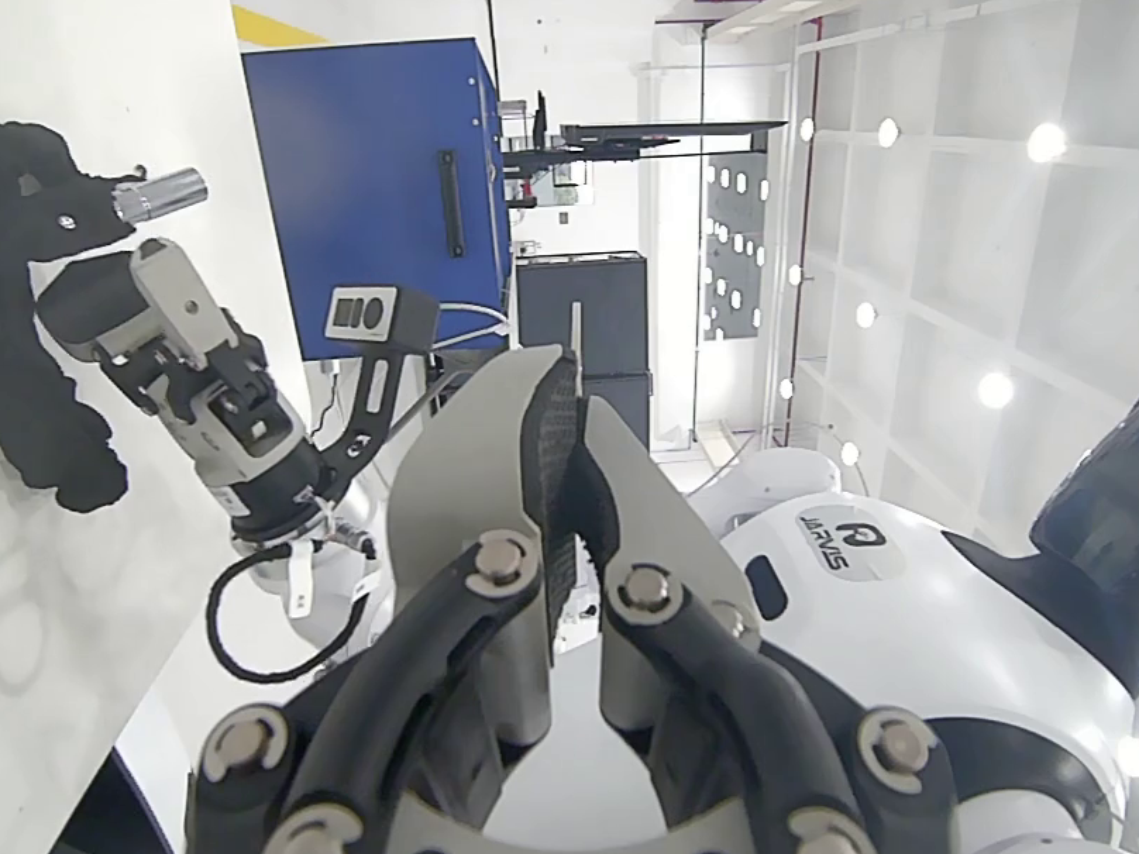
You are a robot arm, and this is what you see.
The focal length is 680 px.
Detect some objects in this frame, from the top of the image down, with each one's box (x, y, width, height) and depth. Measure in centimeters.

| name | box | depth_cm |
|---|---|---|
| blue cabinet | [244, 39, 268, 320] | 87.7 |
| black cabinet | [516, 252, 135, 195] | 387.5 |

